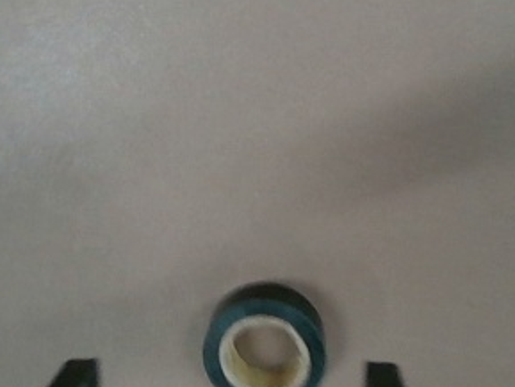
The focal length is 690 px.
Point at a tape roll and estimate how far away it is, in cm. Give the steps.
Pixel: (264, 350)
Endpoints: (204, 347), (325, 347)
Apparent size = 325 - 204 = 121 px
Actual size: about 5.1 cm
Distance = focal length * actual size / apparent size = 690 * 5.1 / 121 = 29.1 cm
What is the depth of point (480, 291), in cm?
29.4
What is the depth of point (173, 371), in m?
0.31
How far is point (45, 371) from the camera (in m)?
0.32
